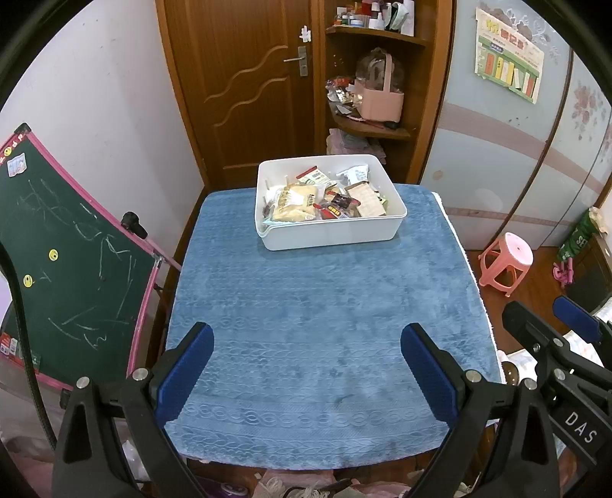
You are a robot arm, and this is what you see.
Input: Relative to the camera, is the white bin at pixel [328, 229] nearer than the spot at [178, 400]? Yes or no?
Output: No
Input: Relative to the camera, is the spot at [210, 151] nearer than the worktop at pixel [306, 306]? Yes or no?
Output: No
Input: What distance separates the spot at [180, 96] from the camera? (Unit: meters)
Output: It's about 1.044 meters away.
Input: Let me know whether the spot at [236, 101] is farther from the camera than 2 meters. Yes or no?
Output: No
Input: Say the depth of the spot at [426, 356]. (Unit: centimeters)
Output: Roughly 8.1 centimeters.
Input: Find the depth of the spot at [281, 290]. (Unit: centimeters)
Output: 45.0 centimeters from the camera.
